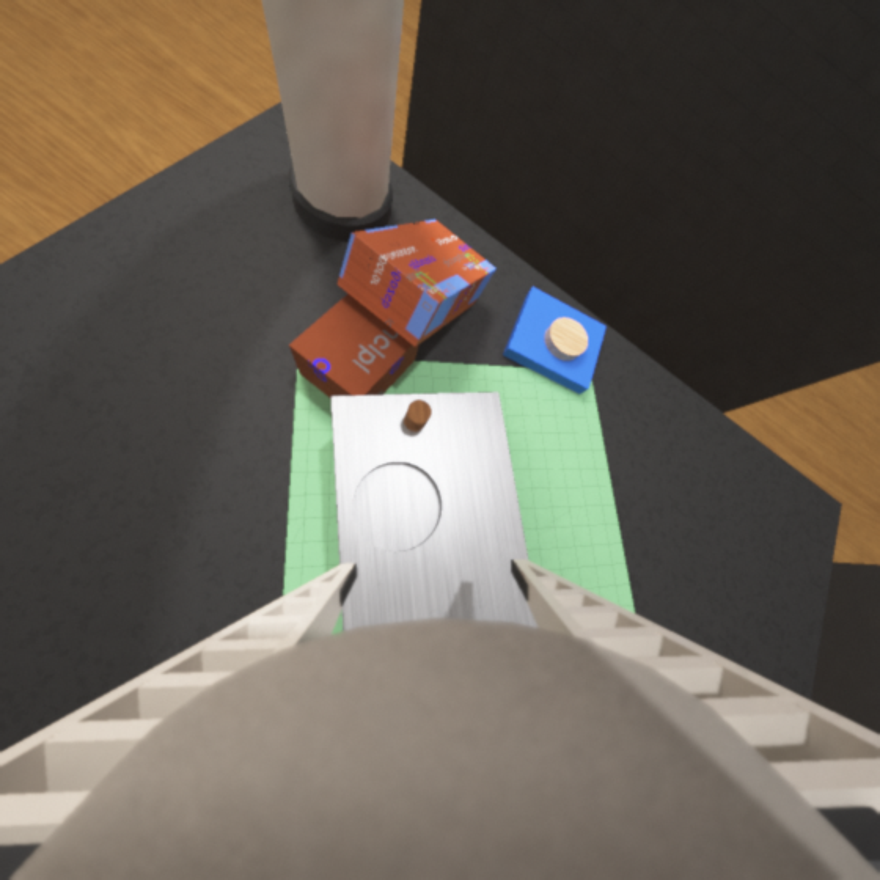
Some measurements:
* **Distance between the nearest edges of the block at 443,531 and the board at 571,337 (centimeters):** 8.0 centimetres
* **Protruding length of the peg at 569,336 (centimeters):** 1.0 centimetres
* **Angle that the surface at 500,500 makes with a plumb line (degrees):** 90°
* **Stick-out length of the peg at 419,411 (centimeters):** 1.6 centimetres
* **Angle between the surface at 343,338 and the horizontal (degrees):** 0°
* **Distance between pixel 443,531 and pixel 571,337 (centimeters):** 22.1 centimetres
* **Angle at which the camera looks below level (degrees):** 70°
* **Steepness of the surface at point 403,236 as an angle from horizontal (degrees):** 26°
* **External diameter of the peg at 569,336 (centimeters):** 3.8 centimetres
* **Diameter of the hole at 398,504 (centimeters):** 4.9 centimetres
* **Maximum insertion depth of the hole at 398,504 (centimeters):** 0.6 centimetres
